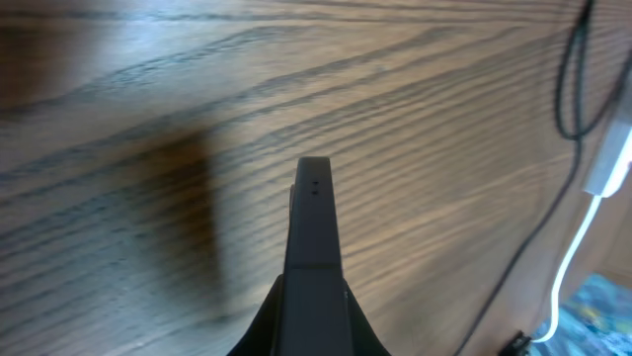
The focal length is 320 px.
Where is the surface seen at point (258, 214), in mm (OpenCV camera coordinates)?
(-27, 16, 147)

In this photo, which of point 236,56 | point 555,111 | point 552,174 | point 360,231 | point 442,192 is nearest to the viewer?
point 236,56

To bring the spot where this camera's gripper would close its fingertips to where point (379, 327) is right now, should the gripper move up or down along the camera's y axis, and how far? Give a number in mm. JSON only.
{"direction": "down", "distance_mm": 86}

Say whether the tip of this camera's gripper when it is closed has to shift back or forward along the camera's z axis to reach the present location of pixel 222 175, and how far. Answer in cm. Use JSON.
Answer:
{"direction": "forward", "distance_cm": 3.5}

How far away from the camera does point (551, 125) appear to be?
296 millimetres

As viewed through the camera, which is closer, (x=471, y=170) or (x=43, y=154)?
(x=43, y=154)

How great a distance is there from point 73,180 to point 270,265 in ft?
0.304

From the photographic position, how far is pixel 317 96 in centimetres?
14.1

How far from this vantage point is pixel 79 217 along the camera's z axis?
0.106 meters

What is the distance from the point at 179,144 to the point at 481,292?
0.369 metres

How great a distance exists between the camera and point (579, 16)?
24.8 centimetres

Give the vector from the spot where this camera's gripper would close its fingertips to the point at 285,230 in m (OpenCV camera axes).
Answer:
(-0.014, -0.008, 0.065)

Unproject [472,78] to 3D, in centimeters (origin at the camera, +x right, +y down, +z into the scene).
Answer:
(9.8, -6.3, 20.0)

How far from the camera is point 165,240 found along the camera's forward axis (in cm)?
12.6

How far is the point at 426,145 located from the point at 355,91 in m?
0.071

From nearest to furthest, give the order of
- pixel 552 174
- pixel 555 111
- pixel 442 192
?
pixel 442 192 < pixel 555 111 < pixel 552 174

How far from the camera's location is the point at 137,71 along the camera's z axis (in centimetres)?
10.0

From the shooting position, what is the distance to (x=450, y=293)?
31.2 centimetres

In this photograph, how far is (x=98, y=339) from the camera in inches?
4.96

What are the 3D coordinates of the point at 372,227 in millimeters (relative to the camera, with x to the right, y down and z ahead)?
(35, 31, 199)

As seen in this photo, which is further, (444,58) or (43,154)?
(444,58)

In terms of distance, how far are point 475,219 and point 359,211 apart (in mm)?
149

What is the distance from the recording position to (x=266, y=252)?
0.158 metres

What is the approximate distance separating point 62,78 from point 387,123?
0.137 meters

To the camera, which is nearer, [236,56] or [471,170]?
[236,56]

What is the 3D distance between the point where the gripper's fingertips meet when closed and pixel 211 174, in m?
0.063

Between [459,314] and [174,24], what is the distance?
1.236ft
